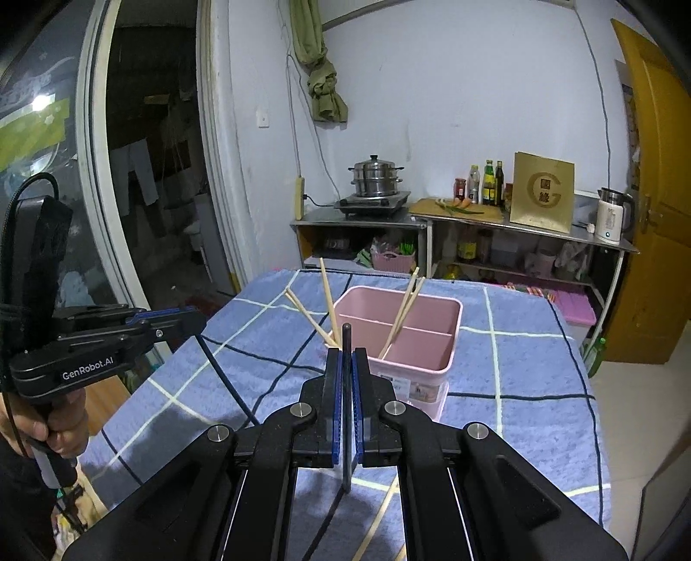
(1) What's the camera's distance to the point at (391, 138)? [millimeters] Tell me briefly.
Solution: The depth of the point at (391, 138) is 1433 millimeters.
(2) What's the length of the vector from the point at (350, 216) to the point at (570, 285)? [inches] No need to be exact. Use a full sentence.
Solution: The estimated distance from the point at (570, 285) to the point at (350, 216) is 52 inches.
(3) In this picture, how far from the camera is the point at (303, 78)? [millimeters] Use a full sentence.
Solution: Seen from the camera, the point at (303, 78) lies at a depth of 1245 millimeters.
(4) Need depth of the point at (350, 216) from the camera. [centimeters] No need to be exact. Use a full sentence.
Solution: The distance between the lens and the point at (350, 216) is 134 centimeters.
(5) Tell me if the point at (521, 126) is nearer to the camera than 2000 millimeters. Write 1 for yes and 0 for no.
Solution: 1
